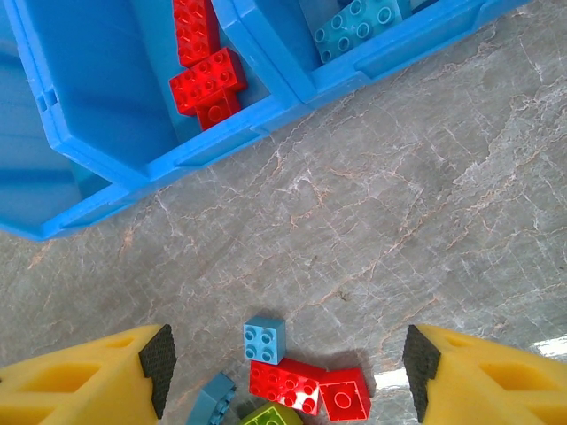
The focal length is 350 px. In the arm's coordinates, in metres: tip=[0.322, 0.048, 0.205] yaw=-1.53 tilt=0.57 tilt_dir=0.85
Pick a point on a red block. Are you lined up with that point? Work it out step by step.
Red block: at (290, 382)
Spot straight below the gripper: (391, 238)
Error right in the picture ≈ -0.076 m
Error up in the picture ≈ -0.125 m
Picture right, in the arm's axes = (cos(yaw), sin(yaw)) = (cos(-1.53), sin(-1.53)) = (0.041, -0.999)
Picture up, in the arm's axes = (-sin(yaw), cos(yaw)) = (0.999, 0.041)
Move = error right × picture right + error up × picture up = -0.076 × (0.041, -0.999) + (-0.125) × (0.999, 0.041) = (-0.128, 0.071) m
Target = tip + move = (0.322, 0.048) + (-0.128, 0.071) = (0.194, 0.119) m
Distance to move = √((-0.128)² + 0.071²) = 0.146 m
Lined up (within 0.02 m)? 0.146 ≥ 0.02, so no
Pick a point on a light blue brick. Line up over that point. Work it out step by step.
Light blue brick: at (264, 334)
Spot straight below the gripper: (391, 238)
Error right in the picture ≈ -0.099 m
Error up in the picture ≈ -0.084 m
Picture right, in the arm's axes = (cos(yaw), sin(yaw)) = (cos(-1.53), sin(-1.53)) = (0.041, -0.999)
Picture up, in the arm's axes = (-sin(yaw), cos(yaw)) = (0.999, 0.041)
Move = error right × picture right + error up × picture up = -0.099 × (0.041, -0.999) + (-0.084) × (0.999, 0.041) = (-0.088, 0.095) m
Target = tip + move = (0.322, 0.048) + (-0.088, 0.095) = (0.234, 0.143) m
Distance to move = √((-0.088)² + 0.095²) = 0.129 m
Lined up before the move (within 0.02 m)? 0.129 ≥ 0.02, so no
